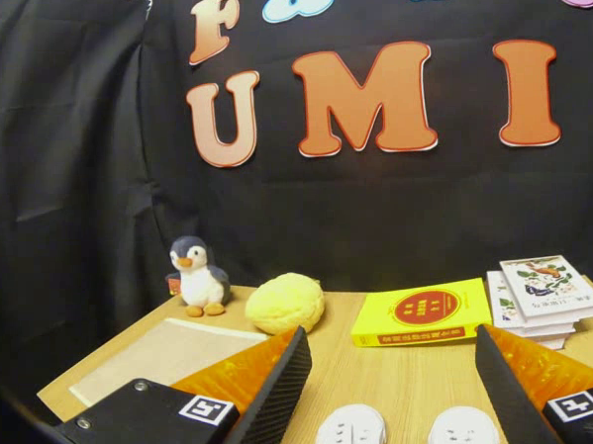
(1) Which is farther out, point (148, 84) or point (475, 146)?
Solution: point (148, 84)
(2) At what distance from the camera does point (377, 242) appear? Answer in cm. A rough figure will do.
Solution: approximately 82 centimetres
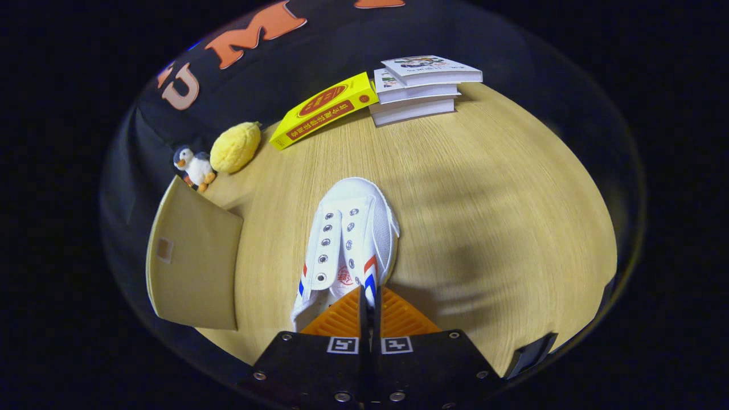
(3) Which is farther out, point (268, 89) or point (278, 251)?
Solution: point (268, 89)
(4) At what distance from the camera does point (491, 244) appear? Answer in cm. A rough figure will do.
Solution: approximately 15 centimetres
